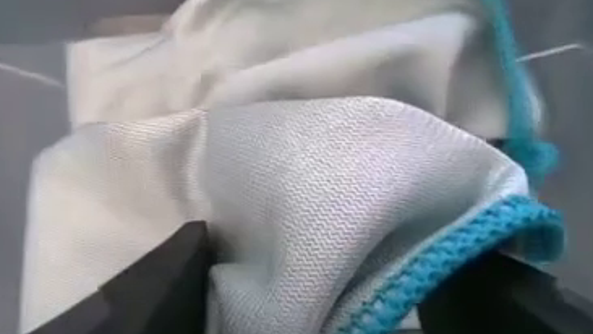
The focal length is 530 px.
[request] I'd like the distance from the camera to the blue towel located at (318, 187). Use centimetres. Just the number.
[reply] 8.0
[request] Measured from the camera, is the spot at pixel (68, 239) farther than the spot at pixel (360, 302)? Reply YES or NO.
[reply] YES
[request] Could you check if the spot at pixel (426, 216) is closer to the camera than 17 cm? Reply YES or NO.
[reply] YES
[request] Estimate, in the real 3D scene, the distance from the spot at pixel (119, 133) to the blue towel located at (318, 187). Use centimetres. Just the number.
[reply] 6.1
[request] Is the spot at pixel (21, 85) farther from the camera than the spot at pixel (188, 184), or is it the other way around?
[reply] spot at pixel (21, 85)
